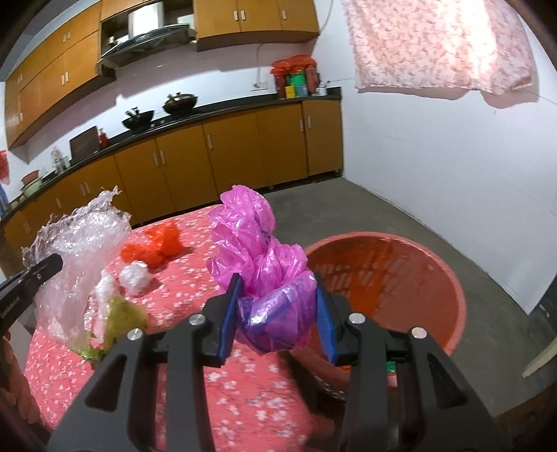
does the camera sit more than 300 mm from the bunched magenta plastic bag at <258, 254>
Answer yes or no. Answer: No
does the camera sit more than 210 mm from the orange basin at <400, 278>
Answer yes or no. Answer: Yes
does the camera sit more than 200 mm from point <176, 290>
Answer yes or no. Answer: Yes
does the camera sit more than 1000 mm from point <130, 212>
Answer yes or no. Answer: Yes
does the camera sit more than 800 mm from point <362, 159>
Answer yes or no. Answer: Yes
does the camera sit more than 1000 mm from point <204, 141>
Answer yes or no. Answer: Yes
